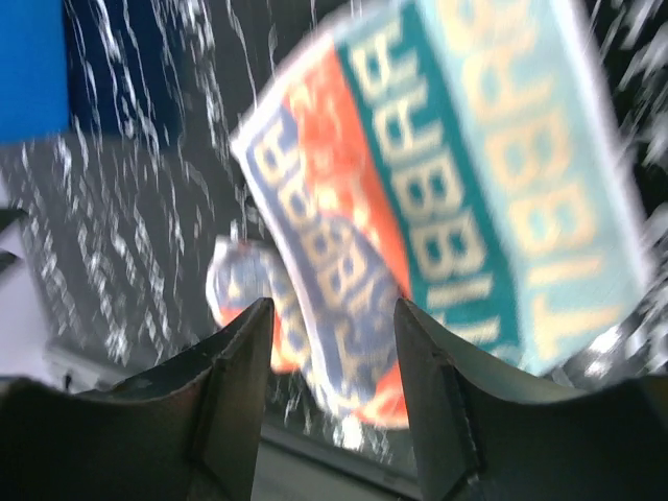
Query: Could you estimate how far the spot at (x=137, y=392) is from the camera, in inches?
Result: about 2.7in
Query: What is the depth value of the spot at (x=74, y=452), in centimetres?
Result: about 4.3cm
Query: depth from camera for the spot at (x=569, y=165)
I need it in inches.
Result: about 8.3in
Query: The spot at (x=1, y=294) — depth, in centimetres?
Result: about 70.0cm
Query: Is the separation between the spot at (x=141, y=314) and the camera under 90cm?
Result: yes
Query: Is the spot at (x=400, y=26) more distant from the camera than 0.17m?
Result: yes
